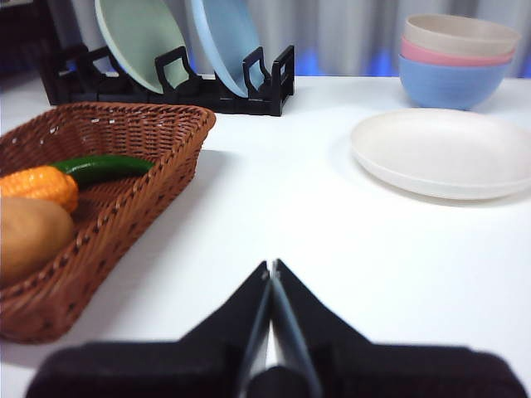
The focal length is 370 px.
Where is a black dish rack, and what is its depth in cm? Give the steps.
Location: (70, 76)
Opposite edges: (41, 78), (294, 80)
Size in the image = √((294 − 41)² + (80 − 78)²) = 253 px
True size ≈ 43.3 cm
Depth = focal length × true size ÷ size in the image = 370 × 43.3 ÷ 253 = 63.3 cm
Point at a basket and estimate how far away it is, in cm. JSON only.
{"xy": [153, 138], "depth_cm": 43.4}
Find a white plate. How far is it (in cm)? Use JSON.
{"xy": [446, 153], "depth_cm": 43.9}
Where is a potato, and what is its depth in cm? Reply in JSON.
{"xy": [37, 227], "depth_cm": 24.5}
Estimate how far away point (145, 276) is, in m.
0.29
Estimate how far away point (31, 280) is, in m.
0.20
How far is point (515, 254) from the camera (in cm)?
29.5
